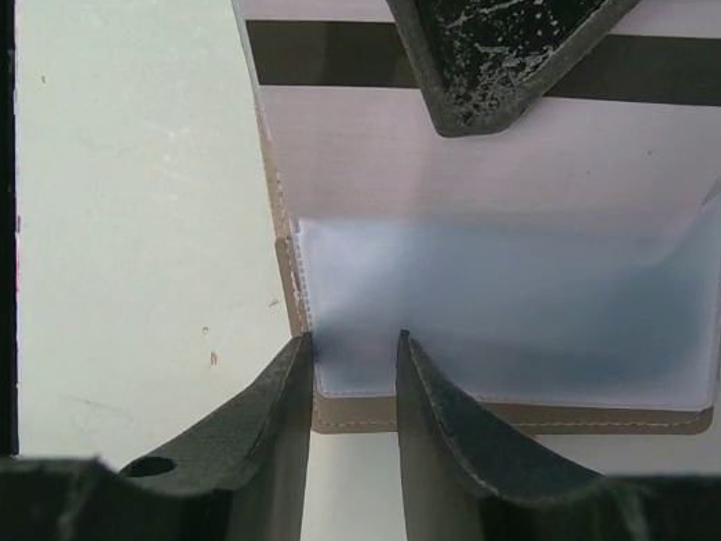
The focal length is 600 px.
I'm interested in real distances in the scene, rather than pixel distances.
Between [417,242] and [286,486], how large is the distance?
0.065 meters

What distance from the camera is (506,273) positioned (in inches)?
5.24

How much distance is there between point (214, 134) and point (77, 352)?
7.6 centimetres

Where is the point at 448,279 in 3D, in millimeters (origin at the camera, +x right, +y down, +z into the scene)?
(20, 2, 136)

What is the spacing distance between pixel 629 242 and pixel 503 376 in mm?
43

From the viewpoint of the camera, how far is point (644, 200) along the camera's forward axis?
117 mm

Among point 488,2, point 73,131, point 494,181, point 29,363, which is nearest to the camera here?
point 488,2

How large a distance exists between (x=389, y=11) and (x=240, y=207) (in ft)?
0.213

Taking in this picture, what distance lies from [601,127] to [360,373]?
0.271 ft

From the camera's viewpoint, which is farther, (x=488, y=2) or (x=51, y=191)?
(x=51, y=191)

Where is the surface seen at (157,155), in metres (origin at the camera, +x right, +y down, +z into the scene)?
(-0.048, -0.027, 0.140)

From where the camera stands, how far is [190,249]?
0.149 m

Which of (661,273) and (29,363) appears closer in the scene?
(661,273)

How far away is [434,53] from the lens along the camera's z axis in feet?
0.295

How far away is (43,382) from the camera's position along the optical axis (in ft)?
0.556

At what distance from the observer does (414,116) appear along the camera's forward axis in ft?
0.356

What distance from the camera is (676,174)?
0.110 meters

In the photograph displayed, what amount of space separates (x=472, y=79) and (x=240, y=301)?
3.39 inches

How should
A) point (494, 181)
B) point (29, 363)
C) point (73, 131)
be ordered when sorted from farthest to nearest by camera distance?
point (29, 363), point (73, 131), point (494, 181)

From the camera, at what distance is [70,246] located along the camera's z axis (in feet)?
0.496

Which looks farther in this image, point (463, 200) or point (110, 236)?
point (110, 236)

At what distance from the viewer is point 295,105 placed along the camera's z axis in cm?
10.9

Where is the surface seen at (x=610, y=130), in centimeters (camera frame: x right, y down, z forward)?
(4.4, -2.5, 10.5)
